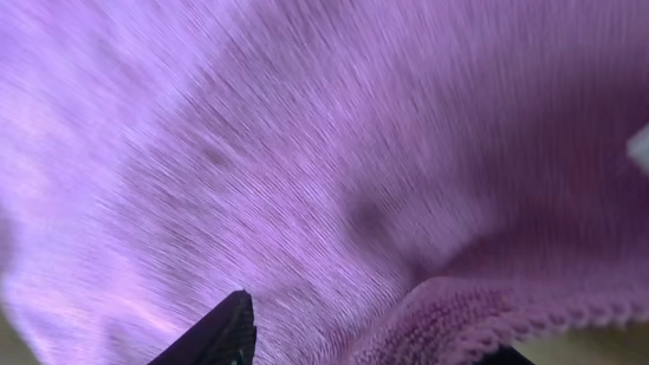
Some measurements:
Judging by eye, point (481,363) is 6.2 centimeters from the camera.
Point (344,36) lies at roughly 15.7 centimeters from the camera.
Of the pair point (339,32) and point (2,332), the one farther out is point (2,332).
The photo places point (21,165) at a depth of 20.2 centimeters.
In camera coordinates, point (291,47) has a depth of 16.7 centimeters.
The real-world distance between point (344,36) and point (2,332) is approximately 28.6 centimeters.
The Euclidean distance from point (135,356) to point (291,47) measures 15.9 centimeters.
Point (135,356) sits 18.1 centimeters from the camera.
